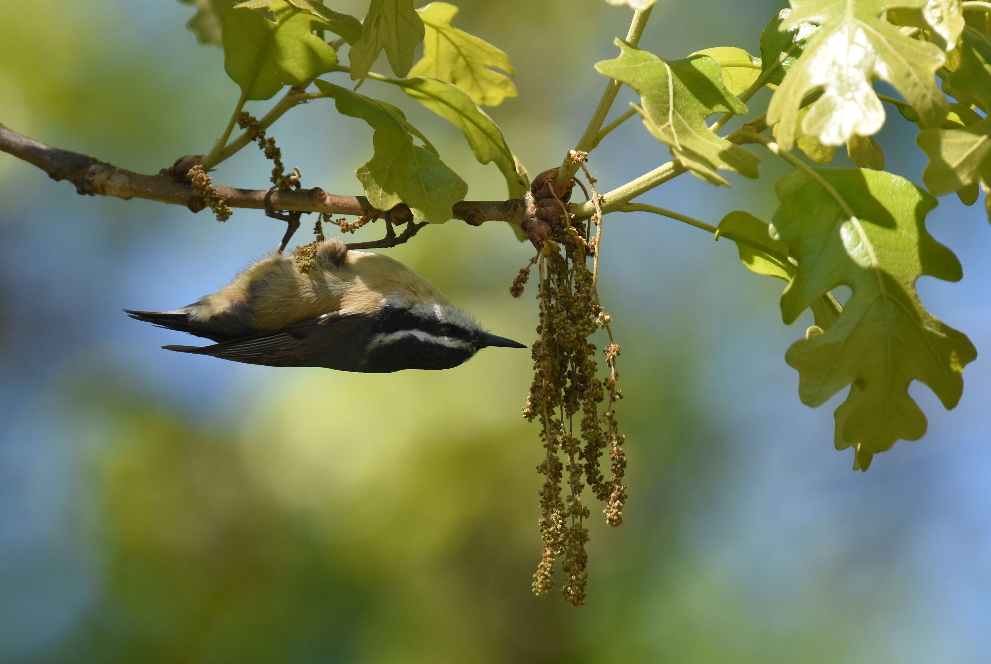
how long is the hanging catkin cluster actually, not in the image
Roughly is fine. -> ~97mm.
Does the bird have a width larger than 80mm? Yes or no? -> No.
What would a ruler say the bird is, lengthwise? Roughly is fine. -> ~120mm.
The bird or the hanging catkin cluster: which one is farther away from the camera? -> The bird.
